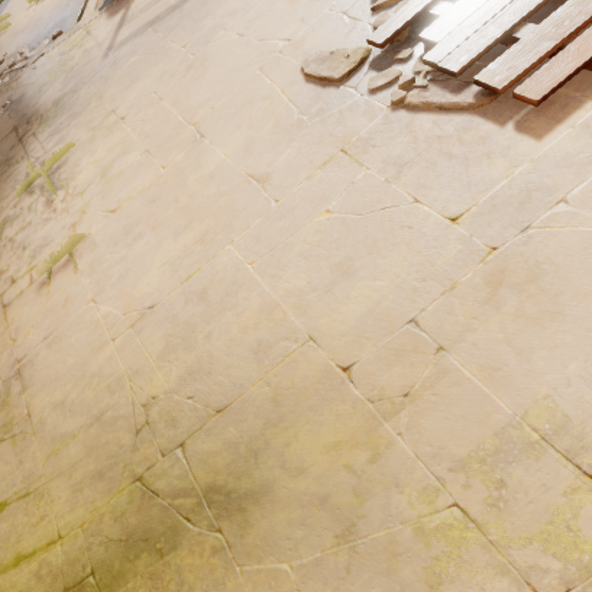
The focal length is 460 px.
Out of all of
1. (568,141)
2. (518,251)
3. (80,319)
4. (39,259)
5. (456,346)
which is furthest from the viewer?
(39,259)

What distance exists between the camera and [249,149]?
394 cm

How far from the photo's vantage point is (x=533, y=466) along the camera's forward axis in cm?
202

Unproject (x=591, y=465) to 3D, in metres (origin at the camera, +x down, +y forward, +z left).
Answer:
(0.70, 1.96, -1.19)

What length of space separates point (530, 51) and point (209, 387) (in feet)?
9.31

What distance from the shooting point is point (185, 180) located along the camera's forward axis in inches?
160

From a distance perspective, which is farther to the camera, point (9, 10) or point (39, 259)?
point (9, 10)

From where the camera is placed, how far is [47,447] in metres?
3.03

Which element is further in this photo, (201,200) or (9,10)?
(9,10)

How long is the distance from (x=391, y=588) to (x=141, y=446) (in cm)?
165

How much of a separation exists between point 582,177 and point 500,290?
771 millimetres

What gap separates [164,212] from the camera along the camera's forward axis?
395 centimetres

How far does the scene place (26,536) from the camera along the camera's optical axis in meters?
2.69

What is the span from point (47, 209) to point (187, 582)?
160 inches

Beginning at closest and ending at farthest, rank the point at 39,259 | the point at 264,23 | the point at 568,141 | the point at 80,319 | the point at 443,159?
the point at 568,141 → the point at 443,159 → the point at 80,319 → the point at 39,259 → the point at 264,23

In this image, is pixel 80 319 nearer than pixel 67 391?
No

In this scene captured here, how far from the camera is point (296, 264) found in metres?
3.10

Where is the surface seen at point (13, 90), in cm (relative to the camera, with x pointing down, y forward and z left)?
(-311, 700, 433)

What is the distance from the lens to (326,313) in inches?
111

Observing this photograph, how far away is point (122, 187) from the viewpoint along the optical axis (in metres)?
4.41

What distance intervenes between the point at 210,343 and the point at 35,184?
11.8ft

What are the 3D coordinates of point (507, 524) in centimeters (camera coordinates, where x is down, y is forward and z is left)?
(95, 193, -86)

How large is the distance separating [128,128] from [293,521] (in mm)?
4364
